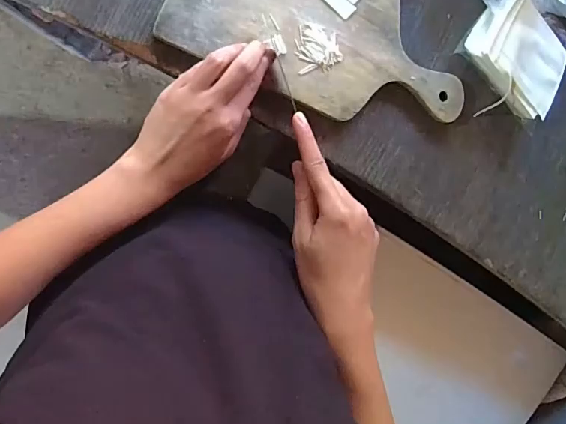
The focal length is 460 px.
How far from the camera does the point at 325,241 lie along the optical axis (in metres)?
0.377

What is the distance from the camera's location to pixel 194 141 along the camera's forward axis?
37.7 centimetres

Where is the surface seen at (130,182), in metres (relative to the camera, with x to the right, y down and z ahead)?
(-0.133, -0.025, 0.388)

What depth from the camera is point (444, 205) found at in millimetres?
499

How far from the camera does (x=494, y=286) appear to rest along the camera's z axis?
66.5cm

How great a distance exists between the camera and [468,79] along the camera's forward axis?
1.565 feet

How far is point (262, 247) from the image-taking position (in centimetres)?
42.6

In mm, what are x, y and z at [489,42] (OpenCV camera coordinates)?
(232, -170, 439)

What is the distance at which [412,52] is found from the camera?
0.465m

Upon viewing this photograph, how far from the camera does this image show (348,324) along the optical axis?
1.263 feet

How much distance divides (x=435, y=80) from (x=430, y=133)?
2.22 inches

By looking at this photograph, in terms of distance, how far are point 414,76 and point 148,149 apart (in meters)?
0.276

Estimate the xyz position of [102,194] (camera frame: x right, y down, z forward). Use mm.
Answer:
(-156, -15, 379)

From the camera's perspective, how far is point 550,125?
512 millimetres
